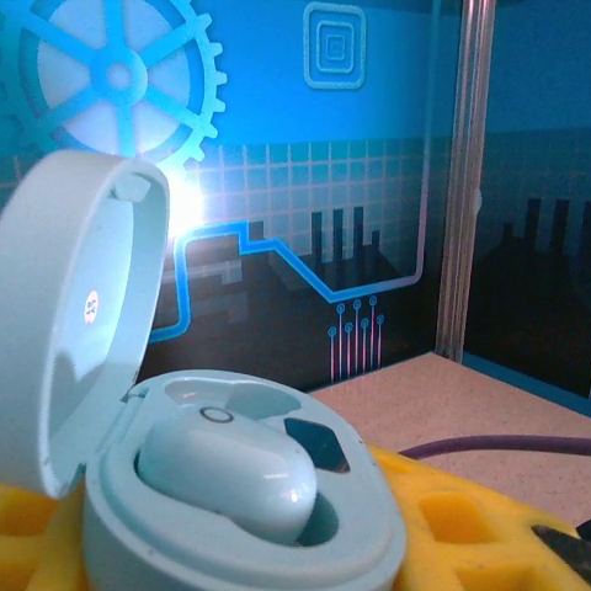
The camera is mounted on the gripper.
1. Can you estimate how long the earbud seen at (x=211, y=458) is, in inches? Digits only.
0.8
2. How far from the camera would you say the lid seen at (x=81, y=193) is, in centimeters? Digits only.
4.8
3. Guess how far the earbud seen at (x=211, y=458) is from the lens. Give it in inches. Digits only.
2.1
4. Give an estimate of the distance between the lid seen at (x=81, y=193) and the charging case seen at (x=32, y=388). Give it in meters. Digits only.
0.020
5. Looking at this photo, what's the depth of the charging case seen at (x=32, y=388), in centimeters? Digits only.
4.6
